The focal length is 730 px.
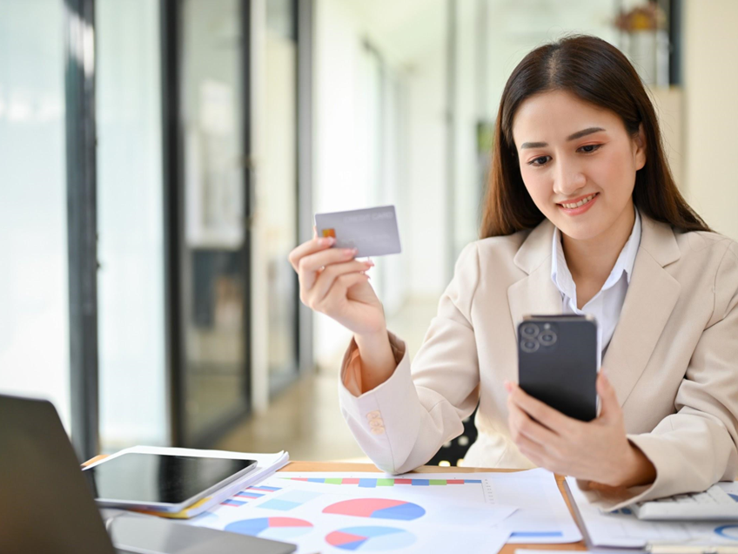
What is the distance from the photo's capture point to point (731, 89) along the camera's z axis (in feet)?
12.5

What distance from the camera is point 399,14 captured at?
6.73 meters

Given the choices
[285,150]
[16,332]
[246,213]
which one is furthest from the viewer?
[285,150]

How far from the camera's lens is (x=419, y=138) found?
6859mm

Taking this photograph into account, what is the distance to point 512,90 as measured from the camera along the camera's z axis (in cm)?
134

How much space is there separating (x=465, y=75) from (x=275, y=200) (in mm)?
2381

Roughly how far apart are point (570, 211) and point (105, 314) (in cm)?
213

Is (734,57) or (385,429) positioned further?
(734,57)

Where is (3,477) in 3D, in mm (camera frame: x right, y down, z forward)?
(-393, 216, 790)

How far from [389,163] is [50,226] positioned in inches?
231

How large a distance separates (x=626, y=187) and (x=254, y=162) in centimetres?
311

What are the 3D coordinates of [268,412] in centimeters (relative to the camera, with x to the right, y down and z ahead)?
(-59, 79, 426)

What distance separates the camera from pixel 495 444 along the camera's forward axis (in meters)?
1.38

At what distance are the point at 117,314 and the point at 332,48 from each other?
341cm

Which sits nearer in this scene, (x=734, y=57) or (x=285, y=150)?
(x=734, y=57)

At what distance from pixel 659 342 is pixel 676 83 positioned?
139 inches

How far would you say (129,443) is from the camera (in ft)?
10.2

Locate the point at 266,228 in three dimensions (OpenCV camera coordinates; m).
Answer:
(-0.65, -0.31, 4.60)

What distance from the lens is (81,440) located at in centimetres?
260

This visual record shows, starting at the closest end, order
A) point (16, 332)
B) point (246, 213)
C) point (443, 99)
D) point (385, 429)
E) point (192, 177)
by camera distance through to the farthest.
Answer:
point (385, 429), point (16, 332), point (192, 177), point (246, 213), point (443, 99)

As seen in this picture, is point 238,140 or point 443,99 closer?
point 238,140

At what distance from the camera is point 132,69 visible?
3.01 meters

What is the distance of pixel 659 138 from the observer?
1.33 metres
